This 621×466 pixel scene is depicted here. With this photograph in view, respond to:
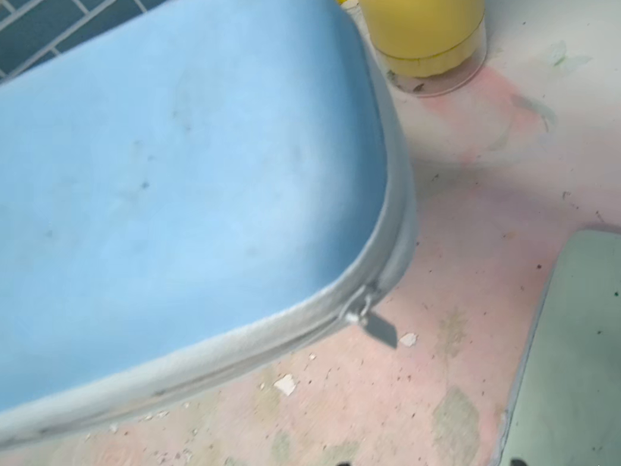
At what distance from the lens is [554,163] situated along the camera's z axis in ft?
0.972

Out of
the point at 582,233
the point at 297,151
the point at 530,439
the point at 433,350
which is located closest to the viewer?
the point at 297,151

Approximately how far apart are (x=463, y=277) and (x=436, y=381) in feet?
0.244

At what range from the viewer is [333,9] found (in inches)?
3.66

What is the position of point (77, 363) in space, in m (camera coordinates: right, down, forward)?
(-0.048, 0.026, 0.102)

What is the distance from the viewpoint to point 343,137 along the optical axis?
8.1 centimetres

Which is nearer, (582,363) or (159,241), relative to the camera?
(159,241)

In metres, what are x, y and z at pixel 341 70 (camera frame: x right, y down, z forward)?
(0.007, -0.032, 0.086)

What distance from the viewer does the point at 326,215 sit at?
0.079 metres

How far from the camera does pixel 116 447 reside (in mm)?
348

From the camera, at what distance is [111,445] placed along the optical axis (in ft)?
1.151

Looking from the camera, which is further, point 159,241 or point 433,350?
point 433,350

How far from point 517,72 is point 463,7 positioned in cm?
8.6

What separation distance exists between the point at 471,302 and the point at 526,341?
5.7cm

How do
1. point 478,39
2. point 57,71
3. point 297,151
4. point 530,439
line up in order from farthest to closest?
point 478,39 → point 530,439 → point 57,71 → point 297,151

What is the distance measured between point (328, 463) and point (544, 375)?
0.151 meters

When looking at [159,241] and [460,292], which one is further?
[460,292]

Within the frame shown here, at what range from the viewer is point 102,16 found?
0.672 meters

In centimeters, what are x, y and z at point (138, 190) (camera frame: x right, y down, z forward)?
(-3.4, -0.8, 9.7)

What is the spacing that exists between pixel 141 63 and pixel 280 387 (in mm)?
250

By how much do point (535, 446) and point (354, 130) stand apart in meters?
0.186

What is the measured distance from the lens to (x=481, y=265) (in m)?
0.283

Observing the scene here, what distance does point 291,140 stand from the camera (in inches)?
3.27
